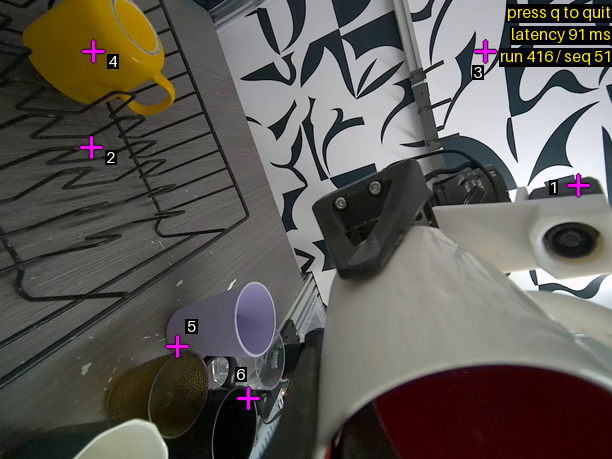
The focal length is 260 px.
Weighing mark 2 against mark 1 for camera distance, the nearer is mark 1.
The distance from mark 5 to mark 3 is 80.9 cm.
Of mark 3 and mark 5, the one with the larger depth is mark 3.
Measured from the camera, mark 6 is 34.9 cm away.
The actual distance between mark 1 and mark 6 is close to 38.6 cm.
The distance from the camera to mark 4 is 26.4 cm.
